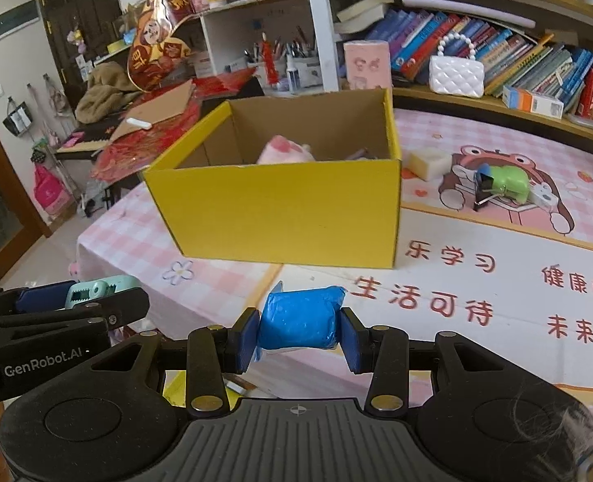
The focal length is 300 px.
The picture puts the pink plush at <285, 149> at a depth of 329mm.
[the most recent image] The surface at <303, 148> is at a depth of 365mm.
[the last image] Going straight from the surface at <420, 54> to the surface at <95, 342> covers 752mm.
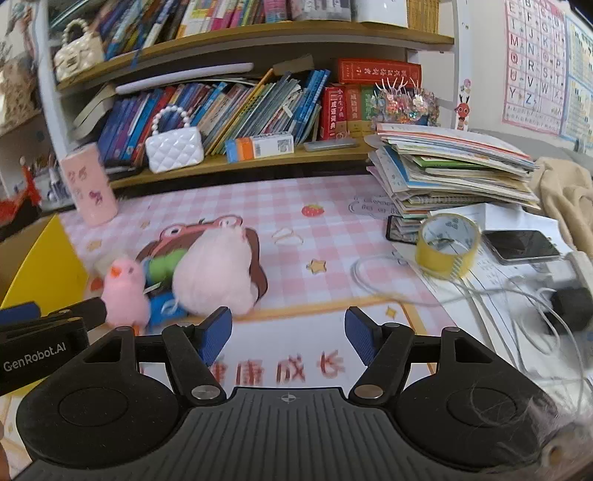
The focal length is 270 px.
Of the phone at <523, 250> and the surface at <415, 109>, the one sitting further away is the surface at <415, 109>.
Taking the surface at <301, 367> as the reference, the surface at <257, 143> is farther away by 313mm.
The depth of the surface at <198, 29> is 429mm.
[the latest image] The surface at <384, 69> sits 520mm from the camera.
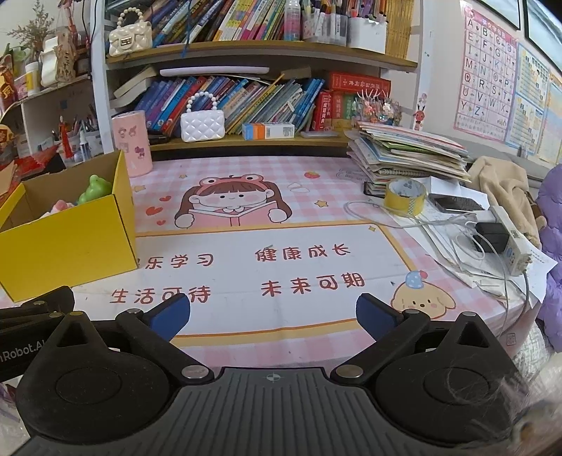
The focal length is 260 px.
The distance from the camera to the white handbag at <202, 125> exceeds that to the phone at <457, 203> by 176mm.
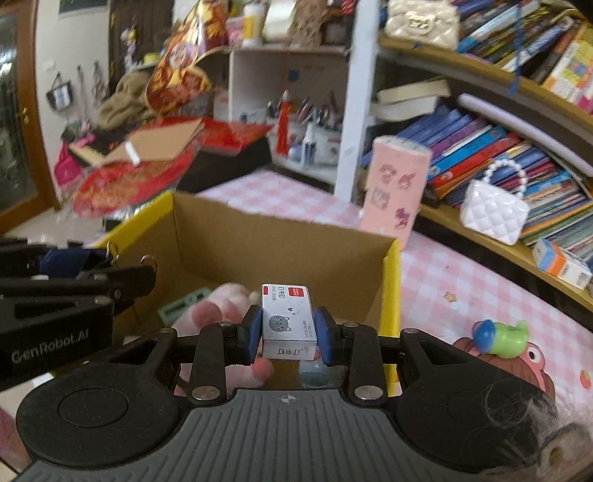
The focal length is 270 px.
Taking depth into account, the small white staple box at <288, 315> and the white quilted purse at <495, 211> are 432mm apart.
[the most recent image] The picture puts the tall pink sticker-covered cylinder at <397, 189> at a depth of 346mm.
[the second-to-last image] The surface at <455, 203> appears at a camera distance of 482mm.
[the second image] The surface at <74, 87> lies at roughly 446mm from the camera.
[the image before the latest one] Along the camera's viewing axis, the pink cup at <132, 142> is 536mm out.
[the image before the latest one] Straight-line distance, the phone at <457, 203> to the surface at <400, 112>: 394mm.
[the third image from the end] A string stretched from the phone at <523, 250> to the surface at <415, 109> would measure 386mm.
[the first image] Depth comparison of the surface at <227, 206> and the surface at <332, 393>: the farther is the surface at <227, 206>.
